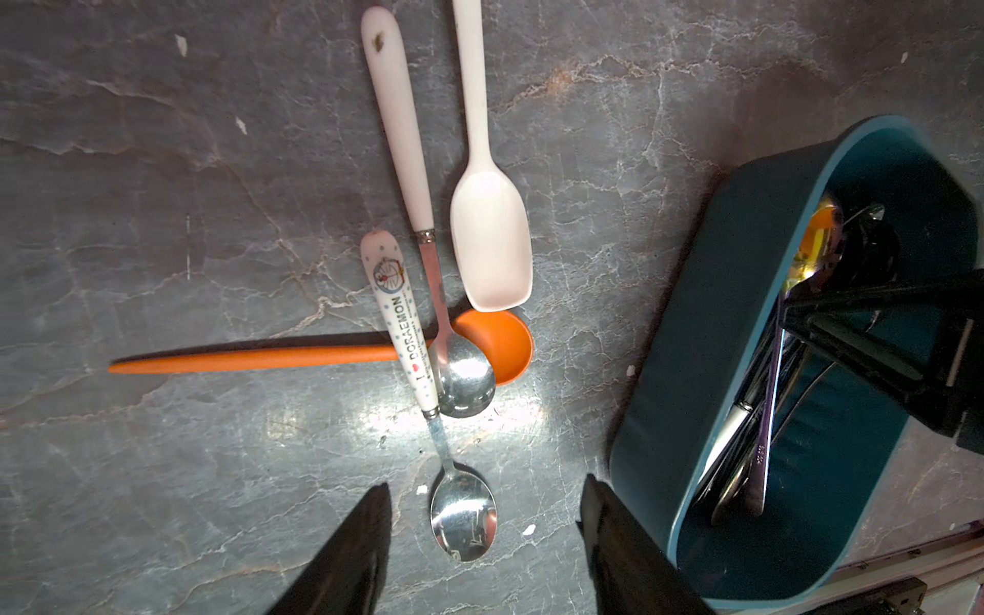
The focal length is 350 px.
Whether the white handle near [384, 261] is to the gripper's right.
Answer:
no
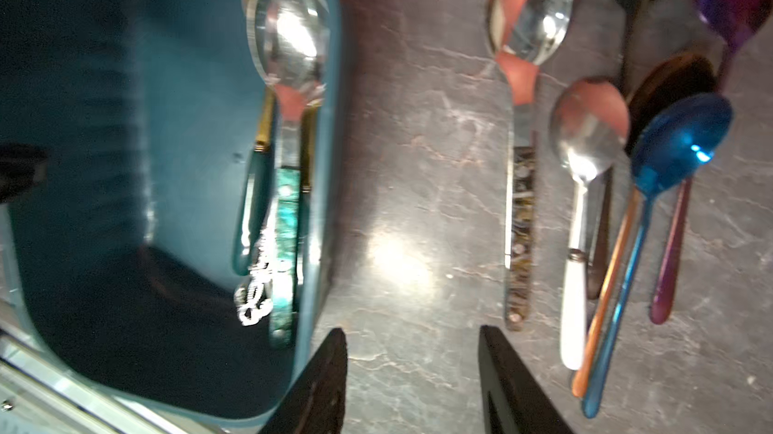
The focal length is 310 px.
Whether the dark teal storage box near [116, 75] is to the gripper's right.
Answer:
no
